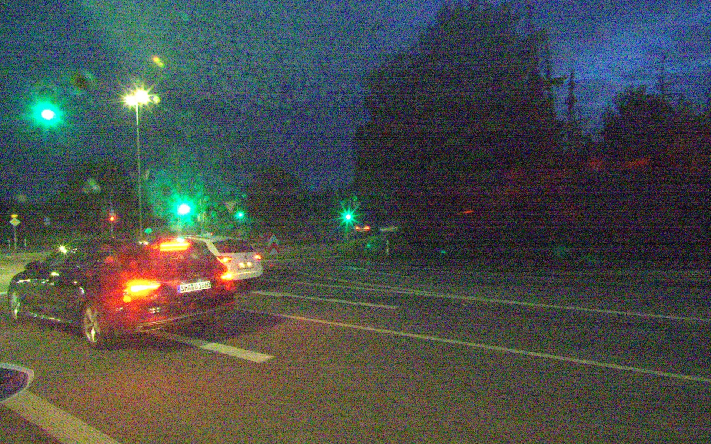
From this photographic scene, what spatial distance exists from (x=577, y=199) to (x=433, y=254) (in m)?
7.33

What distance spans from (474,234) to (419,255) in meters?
3.13

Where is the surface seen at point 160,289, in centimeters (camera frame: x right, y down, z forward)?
(-251, 75, 468)

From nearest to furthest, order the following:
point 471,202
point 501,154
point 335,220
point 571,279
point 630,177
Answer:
1. point 571,279
2. point 630,177
3. point 501,154
4. point 471,202
5. point 335,220

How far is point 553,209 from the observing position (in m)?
16.2

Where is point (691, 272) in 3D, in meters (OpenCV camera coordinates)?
(11.39, 1.42, 12.35)

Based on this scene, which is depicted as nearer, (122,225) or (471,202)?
(471,202)

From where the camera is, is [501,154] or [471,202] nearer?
[501,154]

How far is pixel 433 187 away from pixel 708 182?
12.5m

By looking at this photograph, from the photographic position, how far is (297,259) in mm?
20537

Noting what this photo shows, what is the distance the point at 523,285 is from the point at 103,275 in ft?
32.3

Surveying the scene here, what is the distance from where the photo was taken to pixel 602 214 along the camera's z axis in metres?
14.8

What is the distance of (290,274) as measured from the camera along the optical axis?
13.1 meters

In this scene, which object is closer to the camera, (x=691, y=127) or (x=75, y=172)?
(x=691, y=127)

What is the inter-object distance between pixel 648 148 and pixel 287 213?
5657cm

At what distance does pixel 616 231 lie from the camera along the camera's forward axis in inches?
575

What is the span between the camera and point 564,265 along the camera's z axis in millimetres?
14892

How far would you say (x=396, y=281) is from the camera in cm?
1131

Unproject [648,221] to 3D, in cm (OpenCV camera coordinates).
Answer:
(1246, -30, 1545)

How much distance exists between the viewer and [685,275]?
34.6 ft

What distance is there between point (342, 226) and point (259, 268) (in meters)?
59.4

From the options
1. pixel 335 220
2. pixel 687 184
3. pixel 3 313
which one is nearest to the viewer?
pixel 3 313

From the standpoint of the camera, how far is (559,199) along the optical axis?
57.9 ft
